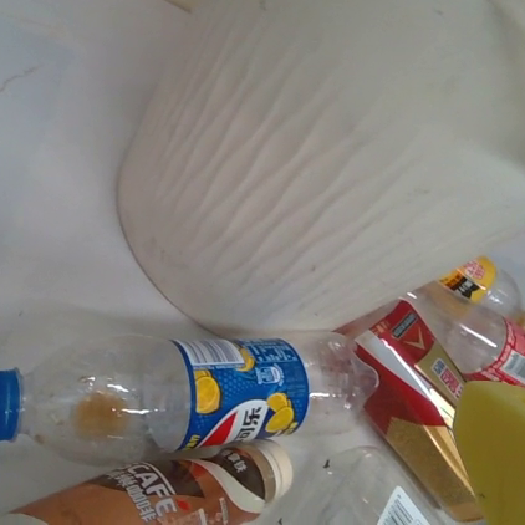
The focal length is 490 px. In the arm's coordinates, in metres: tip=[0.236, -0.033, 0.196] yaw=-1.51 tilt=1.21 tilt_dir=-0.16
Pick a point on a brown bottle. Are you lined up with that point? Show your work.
Brown bottle: pixel (225, 488)
Where the gripper would land if lowered vertically: (36, 520)
Gap right in the picture ≈ 0.088 m
Gap up in the picture ≈ 0.021 m
Picture right, in the arm's axes = (cos(yaw), sin(yaw)) = (cos(-1.51), sin(-1.51)) = (0.061, -0.998)
Picture up, in the arm's axes = (-sin(yaw), cos(yaw)) = (0.998, 0.061)
Move = gap right × picture right + gap up × picture up = 0.088 × (0.061, -0.998) + 0.021 × (0.998, 0.061) = (0.026, -0.087) m
Goal = tip + move = (0.236, -0.033) + (0.026, -0.087) = (0.262, -0.120) m
Distance to move = √(0.026² + (-0.087)²) = 0.091 m
Lined up (within 0.02 m)? 0.091 ≥ 0.02, so no
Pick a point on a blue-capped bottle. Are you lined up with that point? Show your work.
Blue-capped bottle: pixel (121, 399)
Where the gripper would land if lowered vertically: (36, 520)
Gap right in the picture ≈ 0.029 m
Gap up in the picture ≈ 0.052 m
Picture right, in the arm's axes = (cos(yaw), sin(yaw)) = (cos(-1.51), sin(-1.51)) = (0.061, -0.998)
Picture up, in the arm's axes = (-sin(yaw), cos(yaw)) = (0.998, 0.061)
Move = gap right × picture right + gap up × picture up = 0.029 × (0.061, -0.998) + 0.052 × (0.998, 0.061) = (0.054, -0.026) m
Goal = tip + move = (0.236, -0.033) + (0.054, -0.026) = (0.290, -0.059) m
Distance to move = √(0.054² + (-0.026)²) = 0.060 m
Lined up (within 0.02 m)? 0.060 ≥ 0.02, so no
